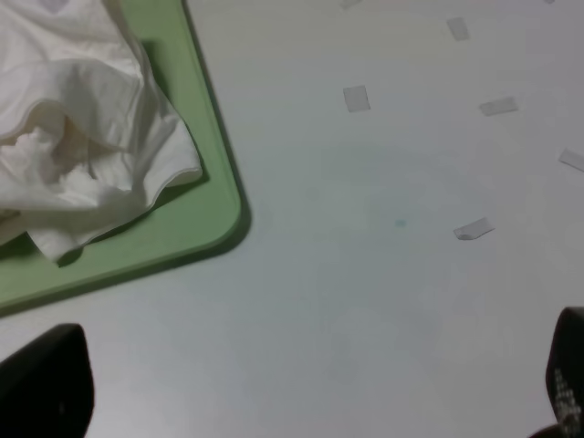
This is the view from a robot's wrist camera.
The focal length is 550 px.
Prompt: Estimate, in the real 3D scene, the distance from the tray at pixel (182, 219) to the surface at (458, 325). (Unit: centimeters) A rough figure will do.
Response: around 21 centimeters

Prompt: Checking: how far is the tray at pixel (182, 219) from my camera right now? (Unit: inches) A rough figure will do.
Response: around 17 inches

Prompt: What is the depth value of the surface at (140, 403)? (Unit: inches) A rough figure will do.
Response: around 14 inches

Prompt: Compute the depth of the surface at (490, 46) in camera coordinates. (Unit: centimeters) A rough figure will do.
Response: around 50 centimeters

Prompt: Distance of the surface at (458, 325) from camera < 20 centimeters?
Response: no

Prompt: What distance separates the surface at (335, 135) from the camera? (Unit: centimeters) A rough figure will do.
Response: around 46 centimeters

